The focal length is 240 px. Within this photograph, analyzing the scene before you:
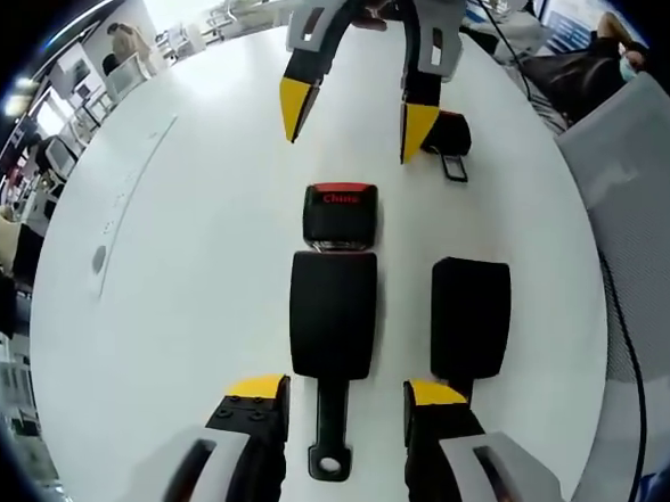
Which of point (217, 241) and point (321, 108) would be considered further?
point (321, 108)

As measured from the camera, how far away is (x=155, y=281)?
17.7 cm

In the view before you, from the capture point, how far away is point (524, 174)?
18.8 cm

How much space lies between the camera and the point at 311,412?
137mm

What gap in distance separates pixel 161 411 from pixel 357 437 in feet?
0.55

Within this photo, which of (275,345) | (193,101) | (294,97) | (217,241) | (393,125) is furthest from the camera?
(193,101)

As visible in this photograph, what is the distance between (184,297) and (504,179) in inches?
12.29

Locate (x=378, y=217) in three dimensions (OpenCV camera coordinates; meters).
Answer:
(0.033, -0.025, 0.180)

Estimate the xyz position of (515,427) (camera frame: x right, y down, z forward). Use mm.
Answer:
(144, 139, 111)

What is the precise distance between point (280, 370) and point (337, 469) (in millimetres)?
82

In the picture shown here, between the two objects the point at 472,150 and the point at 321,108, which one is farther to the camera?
the point at 321,108

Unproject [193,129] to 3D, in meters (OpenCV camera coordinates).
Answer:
(-0.189, -0.164, 0.251)

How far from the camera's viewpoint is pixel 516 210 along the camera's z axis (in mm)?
175

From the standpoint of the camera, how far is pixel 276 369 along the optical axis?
0.487ft

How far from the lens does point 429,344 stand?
0.477 ft

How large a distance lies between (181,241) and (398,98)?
0.28 meters

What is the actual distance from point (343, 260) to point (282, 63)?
1.172 ft

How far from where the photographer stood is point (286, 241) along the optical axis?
18.0cm

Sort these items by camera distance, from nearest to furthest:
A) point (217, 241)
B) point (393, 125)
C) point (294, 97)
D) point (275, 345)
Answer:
point (294, 97)
point (275, 345)
point (217, 241)
point (393, 125)

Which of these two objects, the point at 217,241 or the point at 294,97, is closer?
the point at 294,97

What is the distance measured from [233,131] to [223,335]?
8.53 inches

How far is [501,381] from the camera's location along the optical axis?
129 mm

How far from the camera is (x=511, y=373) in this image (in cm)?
12.9
